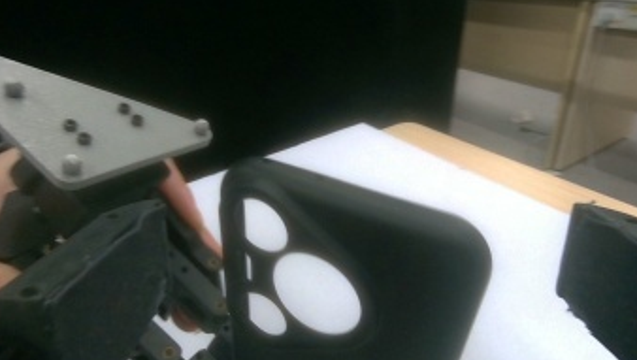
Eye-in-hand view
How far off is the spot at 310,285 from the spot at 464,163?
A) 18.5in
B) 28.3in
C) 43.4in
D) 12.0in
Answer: D
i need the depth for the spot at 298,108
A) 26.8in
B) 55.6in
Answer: B
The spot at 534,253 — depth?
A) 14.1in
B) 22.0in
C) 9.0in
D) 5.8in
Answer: A
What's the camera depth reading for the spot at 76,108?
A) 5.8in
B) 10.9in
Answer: A
